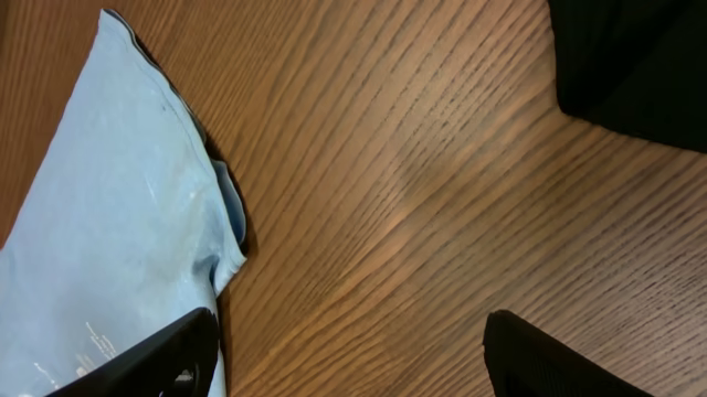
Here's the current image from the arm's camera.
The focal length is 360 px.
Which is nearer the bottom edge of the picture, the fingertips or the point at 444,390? The point at 444,390 is nearer the bottom of the picture than the fingertips.
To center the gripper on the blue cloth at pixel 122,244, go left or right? Looks like left.
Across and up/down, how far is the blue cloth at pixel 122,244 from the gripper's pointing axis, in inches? Aligning the claw with the blue cloth at pixel 122,244 in the tool frame takes 8.1 inches to the left and 4.0 inches down.
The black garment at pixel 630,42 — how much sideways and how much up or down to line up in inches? The move is 4.8 inches to the right and 2.7 inches up.
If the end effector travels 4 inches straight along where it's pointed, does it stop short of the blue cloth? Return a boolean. True
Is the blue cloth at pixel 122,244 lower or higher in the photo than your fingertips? In the photo, the blue cloth at pixel 122,244 appears higher than the fingertips.
